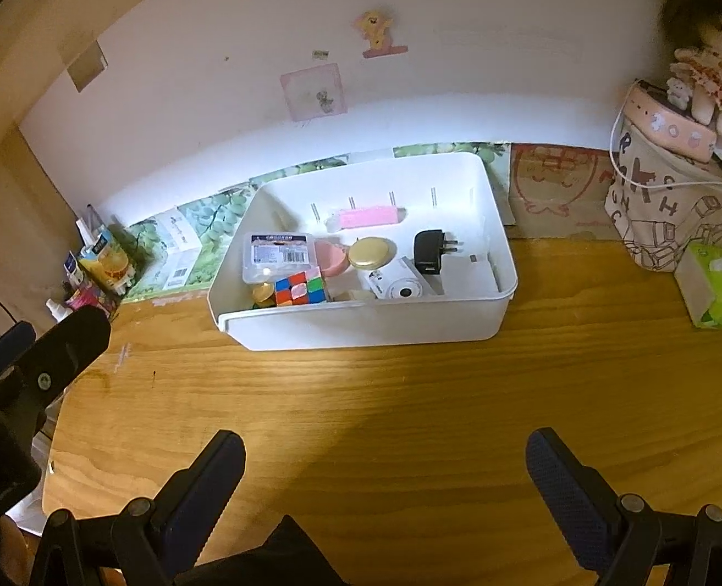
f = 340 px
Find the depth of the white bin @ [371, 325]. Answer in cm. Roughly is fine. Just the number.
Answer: 32
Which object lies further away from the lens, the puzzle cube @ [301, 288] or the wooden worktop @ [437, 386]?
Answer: puzzle cube
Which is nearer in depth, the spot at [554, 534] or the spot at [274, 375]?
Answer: spot at [554, 534]
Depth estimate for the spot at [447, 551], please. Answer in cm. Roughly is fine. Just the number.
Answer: 21
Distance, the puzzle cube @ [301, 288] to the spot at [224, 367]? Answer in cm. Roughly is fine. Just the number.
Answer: 14
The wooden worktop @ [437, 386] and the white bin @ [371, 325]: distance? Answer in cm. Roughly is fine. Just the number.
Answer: 9
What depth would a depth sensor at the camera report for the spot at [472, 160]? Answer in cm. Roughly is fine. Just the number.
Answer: 40
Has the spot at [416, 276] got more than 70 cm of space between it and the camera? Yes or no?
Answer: no
